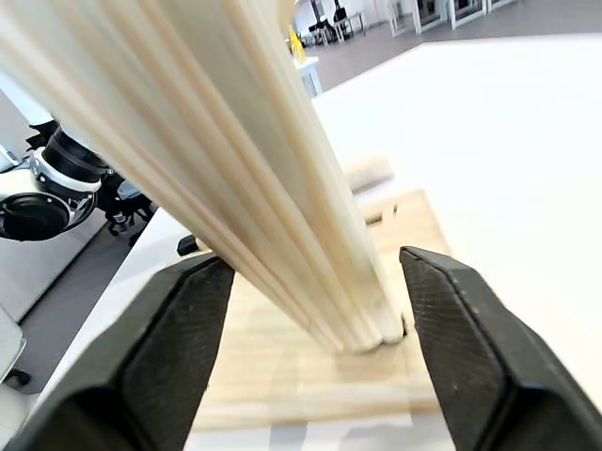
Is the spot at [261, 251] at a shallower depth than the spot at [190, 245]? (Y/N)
Y
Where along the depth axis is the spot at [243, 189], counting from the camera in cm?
7.2
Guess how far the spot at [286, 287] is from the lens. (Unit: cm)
9.4
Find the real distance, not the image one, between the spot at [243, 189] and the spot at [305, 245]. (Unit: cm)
2.4
